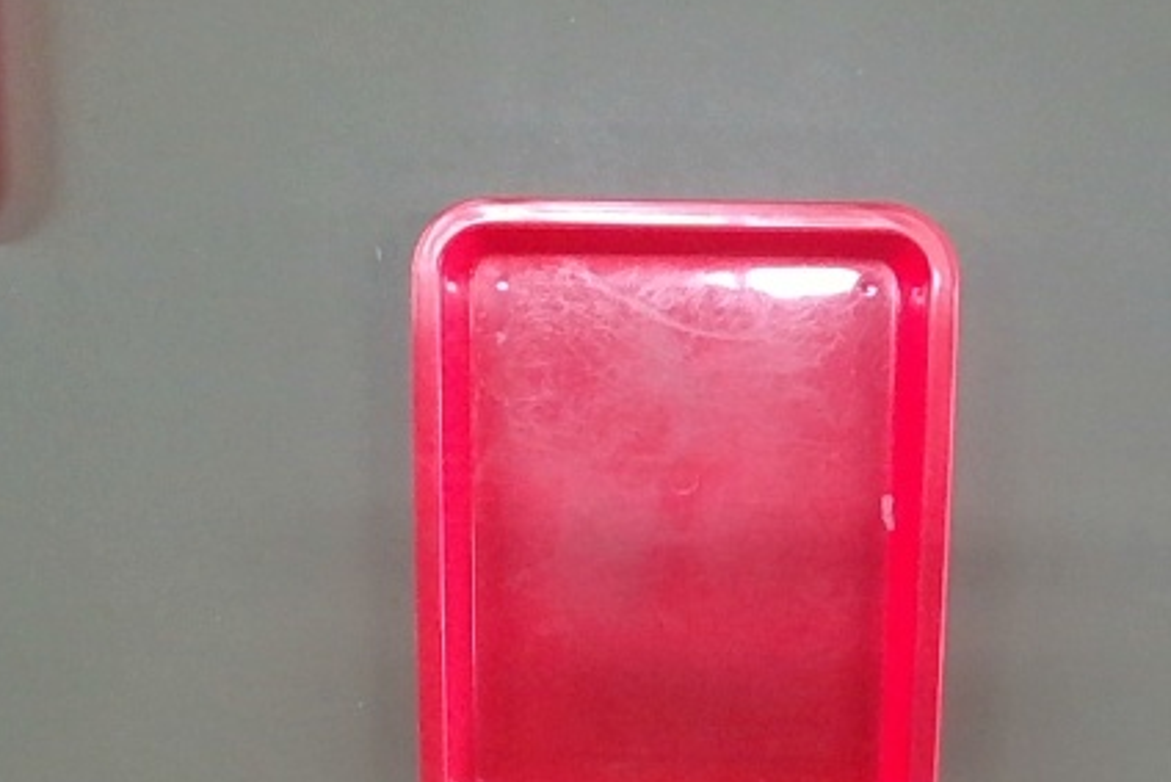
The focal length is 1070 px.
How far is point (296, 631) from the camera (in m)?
0.567
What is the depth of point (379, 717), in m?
0.573
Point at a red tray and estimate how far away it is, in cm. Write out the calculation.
Pixel: (443, 562)
Edges: (418, 531), (948, 531)
Span in the image = 948 - 418 = 530 px
Physical span ≈ 26.5 cm
Distance = focal length · physical span / span in the image = 1070 · 26.5 / 530 = 53.5 cm
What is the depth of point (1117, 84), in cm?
53.3
